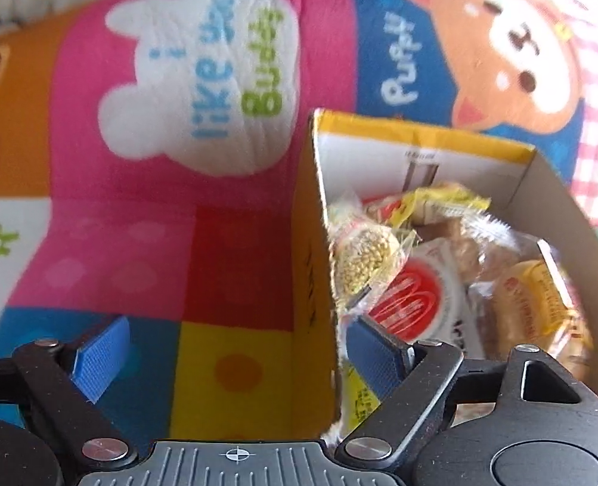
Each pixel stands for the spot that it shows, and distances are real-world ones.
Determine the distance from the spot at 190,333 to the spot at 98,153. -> 13.5 centimeters
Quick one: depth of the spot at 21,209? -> 25.5 centimeters
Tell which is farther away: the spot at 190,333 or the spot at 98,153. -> the spot at 98,153
